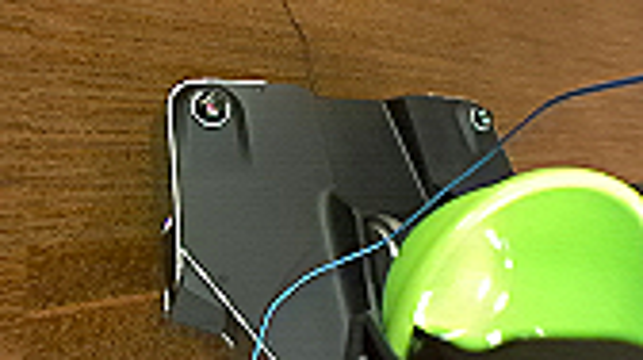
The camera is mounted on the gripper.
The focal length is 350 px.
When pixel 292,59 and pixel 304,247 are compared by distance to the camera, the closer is pixel 304,247.
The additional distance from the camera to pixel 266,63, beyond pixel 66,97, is 0.162m.
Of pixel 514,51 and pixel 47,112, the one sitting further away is pixel 514,51.
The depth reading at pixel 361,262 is 0.453m.
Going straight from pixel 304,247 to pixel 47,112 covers 0.587m.
